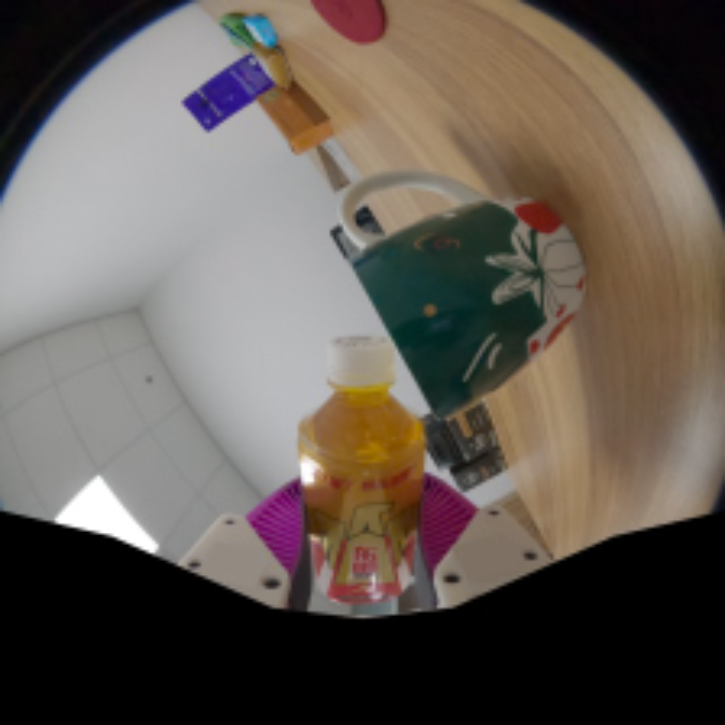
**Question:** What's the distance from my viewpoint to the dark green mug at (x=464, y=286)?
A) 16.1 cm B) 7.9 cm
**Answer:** B

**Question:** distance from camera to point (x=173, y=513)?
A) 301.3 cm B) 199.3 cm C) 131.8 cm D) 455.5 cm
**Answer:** C

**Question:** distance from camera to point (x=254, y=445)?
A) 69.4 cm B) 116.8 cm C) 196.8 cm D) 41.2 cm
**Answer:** C

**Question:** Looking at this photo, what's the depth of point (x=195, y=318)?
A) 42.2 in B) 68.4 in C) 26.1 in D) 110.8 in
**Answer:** B

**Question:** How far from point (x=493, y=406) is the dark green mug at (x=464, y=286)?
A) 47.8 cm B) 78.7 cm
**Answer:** A

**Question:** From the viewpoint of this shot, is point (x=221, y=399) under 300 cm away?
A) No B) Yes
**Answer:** B

